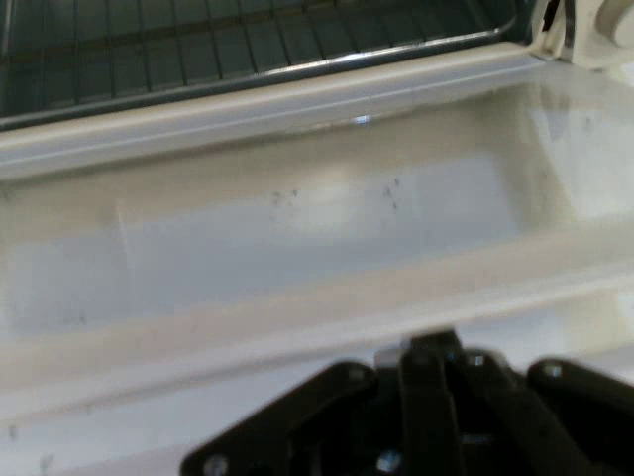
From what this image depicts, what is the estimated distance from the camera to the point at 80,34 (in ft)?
1.320

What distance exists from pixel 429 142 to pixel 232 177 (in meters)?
0.146

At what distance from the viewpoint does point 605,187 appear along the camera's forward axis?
401 millimetres

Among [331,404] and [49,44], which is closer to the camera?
[331,404]

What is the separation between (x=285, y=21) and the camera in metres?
0.395

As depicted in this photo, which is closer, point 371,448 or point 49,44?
point 371,448

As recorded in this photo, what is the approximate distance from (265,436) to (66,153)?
333 mm

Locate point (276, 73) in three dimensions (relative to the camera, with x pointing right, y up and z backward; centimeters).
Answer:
(-2.6, 10.5, -38.4)

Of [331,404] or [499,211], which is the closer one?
[331,404]

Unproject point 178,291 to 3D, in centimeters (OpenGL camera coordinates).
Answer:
(-8.6, -3.3, -37.3)

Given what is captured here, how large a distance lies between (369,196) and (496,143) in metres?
0.105

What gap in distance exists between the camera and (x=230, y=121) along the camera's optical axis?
1.316 ft

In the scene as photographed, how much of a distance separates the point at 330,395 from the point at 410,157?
0.326m

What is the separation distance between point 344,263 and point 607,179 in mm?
187

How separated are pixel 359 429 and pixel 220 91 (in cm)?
29.7

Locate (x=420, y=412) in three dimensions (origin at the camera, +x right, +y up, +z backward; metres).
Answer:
(0.019, -0.032, -0.109)

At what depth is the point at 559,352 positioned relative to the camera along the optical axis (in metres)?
0.325

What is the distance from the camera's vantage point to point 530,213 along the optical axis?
395 millimetres

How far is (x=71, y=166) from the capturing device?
1.315ft

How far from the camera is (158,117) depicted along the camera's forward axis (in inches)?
15.19

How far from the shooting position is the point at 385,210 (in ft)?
1.322
